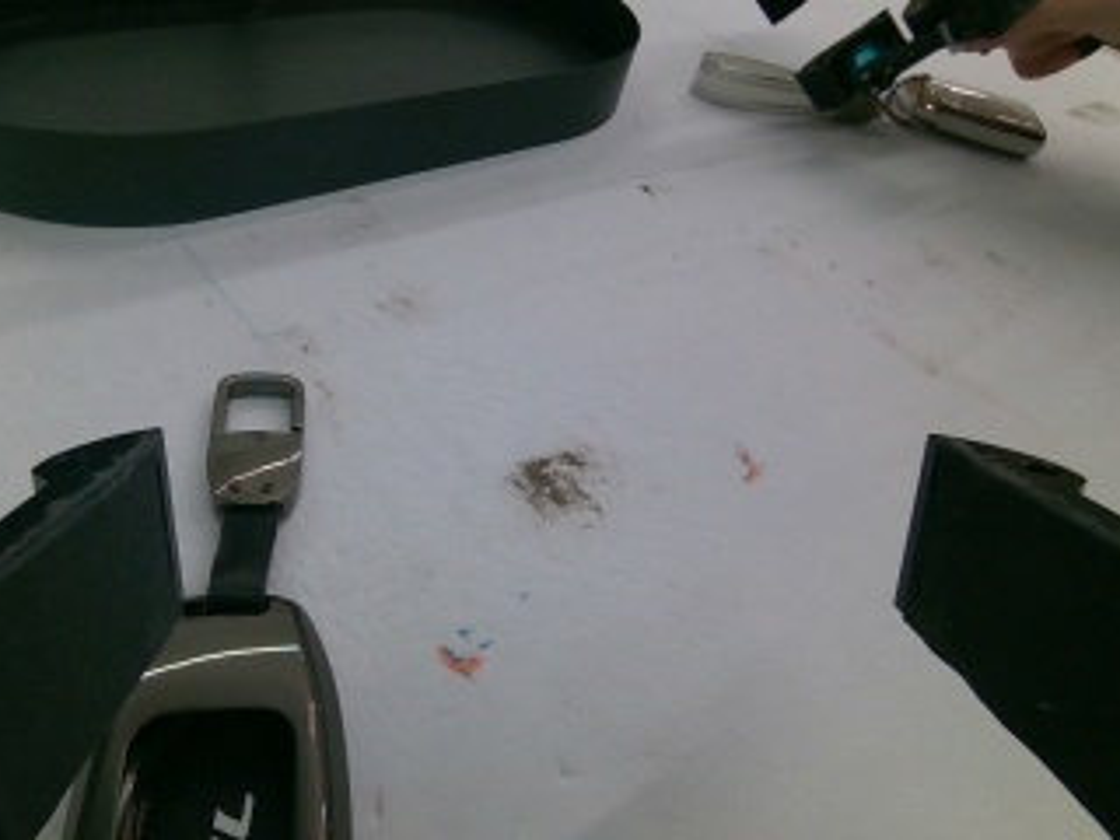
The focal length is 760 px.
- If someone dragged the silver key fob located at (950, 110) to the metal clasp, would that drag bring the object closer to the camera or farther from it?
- closer
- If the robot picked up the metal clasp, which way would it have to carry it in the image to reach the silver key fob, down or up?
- up
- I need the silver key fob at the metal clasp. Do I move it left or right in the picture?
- left
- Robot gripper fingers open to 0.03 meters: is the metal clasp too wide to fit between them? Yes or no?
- no
